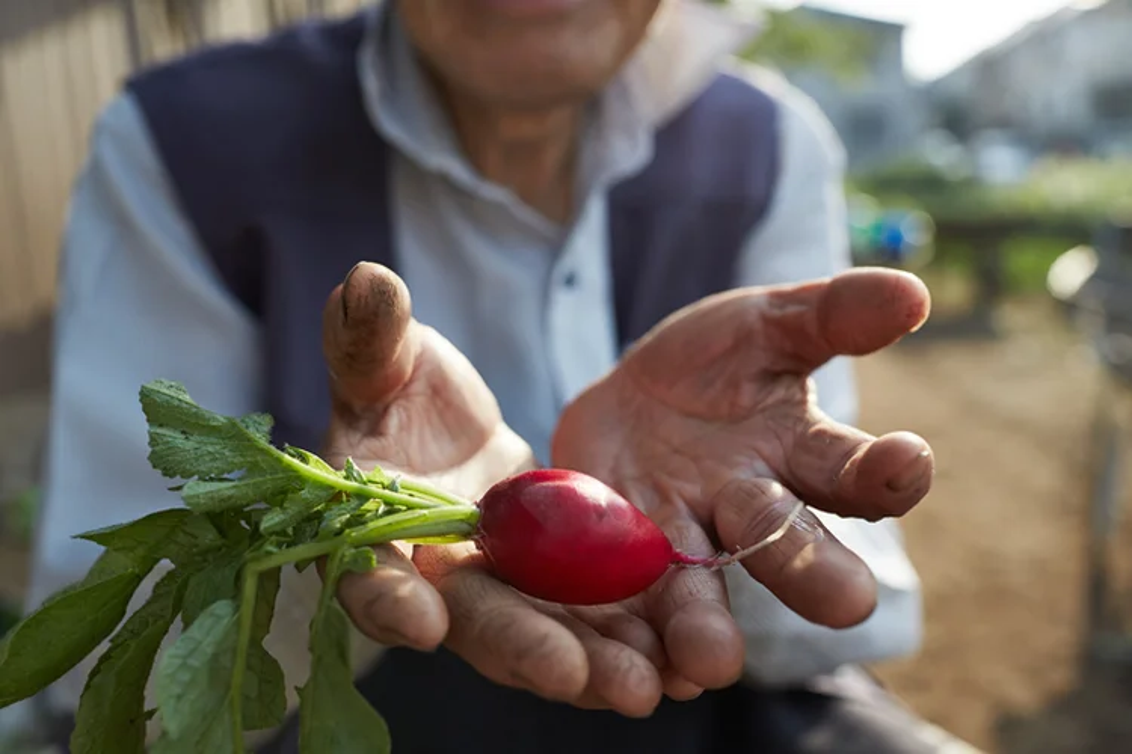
Q1. Give me the depth of the point at (483, 293). (in mm)
A1. 946 mm

Q2. Give me the range from the camera to the dark blue vest at (331, 193). (in mm)
A2. 911 mm

Q3. What distance separates the dark blue vest at (331, 193) from the point at (704, 100) in mm?
A3. 266 mm

Q4. Where along the depth axis is the point at (575, 275), counting from the camera in mm?
A4. 946 mm

